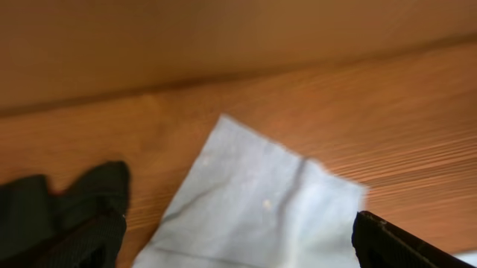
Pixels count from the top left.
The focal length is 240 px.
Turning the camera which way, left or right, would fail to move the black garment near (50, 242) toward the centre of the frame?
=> Right.
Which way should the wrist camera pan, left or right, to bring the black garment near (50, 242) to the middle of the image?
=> Left.
